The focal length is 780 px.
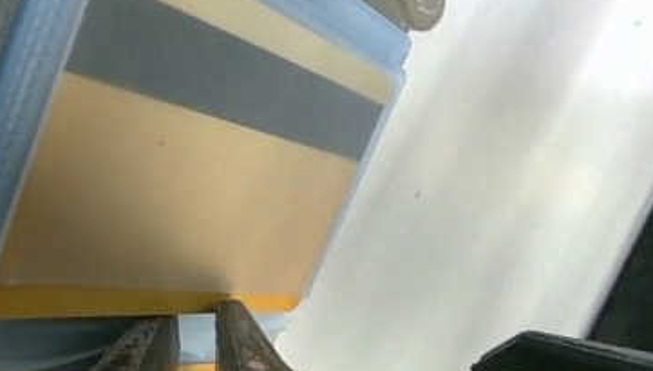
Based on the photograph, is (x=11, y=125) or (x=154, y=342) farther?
(x=154, y=342)

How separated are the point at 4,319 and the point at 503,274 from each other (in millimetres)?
228

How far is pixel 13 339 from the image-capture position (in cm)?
10.8

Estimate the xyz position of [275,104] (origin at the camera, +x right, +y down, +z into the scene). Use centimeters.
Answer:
(-0.9, -1.4, 13.8)

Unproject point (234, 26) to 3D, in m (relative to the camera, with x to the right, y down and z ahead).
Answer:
(-0.015, -0.025, 0.123)

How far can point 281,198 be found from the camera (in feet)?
0.493

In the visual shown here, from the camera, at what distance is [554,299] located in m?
0.397

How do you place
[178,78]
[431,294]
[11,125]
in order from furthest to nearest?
[431,294] > [178,78] > [11,125]

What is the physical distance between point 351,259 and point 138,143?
0.302 feet

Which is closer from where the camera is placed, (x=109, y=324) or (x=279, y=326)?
(x=109, y=324)

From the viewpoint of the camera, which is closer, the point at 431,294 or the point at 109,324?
the point at 109,324

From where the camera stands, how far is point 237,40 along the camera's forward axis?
125 mm

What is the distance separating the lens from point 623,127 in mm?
374

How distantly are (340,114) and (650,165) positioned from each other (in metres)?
0.355

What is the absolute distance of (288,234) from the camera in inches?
6.18

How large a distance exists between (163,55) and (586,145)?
0.256 metres

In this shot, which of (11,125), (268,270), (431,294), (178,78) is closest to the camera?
(11,125)

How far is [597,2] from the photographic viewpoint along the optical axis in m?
0.281

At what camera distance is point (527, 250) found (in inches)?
12.62

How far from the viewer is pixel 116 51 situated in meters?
0.106

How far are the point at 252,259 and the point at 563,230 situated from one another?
9.28 inches

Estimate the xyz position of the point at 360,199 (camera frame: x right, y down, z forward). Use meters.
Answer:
(0.007, 0.004, 0.189)
